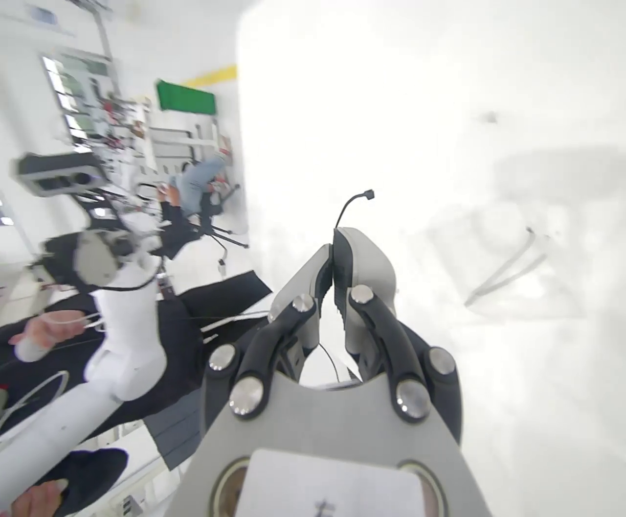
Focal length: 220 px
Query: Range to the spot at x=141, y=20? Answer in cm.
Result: Around 326.7 cm
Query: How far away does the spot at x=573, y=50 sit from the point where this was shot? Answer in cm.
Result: Around 14.3 cm
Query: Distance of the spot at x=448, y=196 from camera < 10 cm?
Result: No
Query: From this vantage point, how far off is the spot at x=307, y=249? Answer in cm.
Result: Around 41.6 cm
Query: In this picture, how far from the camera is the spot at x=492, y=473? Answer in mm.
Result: Around 237 mm
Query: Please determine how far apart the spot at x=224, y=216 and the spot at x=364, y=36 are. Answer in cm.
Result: Around 298.1 cm
